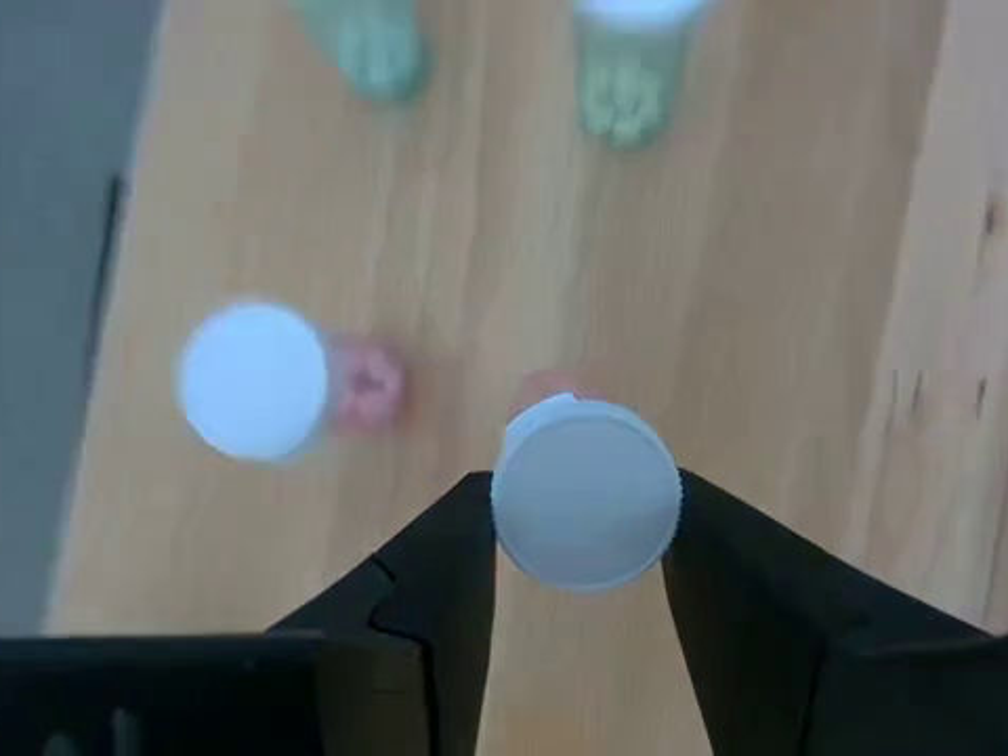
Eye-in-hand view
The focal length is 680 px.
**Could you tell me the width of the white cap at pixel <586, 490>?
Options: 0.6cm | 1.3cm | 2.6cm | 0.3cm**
2.6cm

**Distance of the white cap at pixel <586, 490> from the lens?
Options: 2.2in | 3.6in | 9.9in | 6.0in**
3.6in

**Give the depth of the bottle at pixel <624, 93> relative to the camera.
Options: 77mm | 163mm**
163mm

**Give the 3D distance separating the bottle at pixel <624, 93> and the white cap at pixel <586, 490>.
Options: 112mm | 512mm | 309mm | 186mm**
112mm

